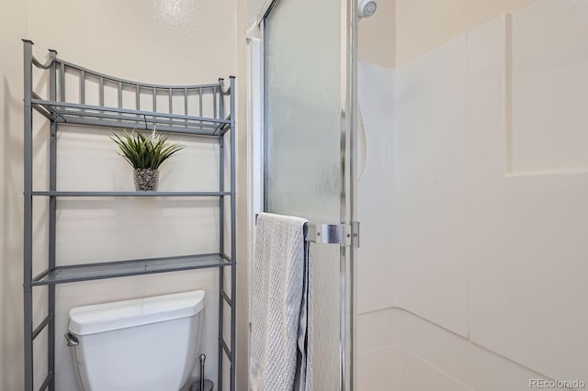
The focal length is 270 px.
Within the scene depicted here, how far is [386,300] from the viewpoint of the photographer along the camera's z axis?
1249 millimetres

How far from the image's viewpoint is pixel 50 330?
0.98 metres

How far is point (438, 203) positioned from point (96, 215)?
52.7 inches

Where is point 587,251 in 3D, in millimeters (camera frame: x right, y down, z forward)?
(733, 141, 686)

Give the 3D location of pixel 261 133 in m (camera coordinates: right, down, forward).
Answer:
(-0.13, -0.25, 1.10)

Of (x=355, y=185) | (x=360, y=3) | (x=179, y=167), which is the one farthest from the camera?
(x=179, y=167)

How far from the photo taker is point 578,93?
71 centimetres

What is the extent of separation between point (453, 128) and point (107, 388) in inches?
59.9

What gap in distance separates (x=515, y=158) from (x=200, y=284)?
127cm

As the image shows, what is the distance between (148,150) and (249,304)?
0.72 metres

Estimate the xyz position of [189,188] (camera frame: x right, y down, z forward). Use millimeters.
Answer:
(-455, -30, 1197)

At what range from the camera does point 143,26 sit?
1.13 metres

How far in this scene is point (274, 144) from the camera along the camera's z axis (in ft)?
3.34

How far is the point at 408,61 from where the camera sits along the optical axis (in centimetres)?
123

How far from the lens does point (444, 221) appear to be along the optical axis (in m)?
1.06

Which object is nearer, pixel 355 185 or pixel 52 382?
pixel 355 185

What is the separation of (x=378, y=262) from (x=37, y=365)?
135cm

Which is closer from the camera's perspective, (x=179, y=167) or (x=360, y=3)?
(x=360, y=3)

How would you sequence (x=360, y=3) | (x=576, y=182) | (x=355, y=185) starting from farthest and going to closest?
(x=360, y=3)
(x=576, y=182)
(x=355, y=185)

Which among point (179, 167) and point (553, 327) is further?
point (179, 167)

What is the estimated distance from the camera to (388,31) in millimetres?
1287

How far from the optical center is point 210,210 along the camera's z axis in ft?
4.07

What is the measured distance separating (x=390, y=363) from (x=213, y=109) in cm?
139
